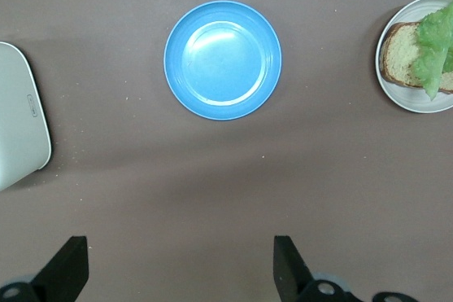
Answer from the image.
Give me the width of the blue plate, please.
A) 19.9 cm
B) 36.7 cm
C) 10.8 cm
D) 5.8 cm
A)
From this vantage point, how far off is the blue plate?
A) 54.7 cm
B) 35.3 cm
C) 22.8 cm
A)
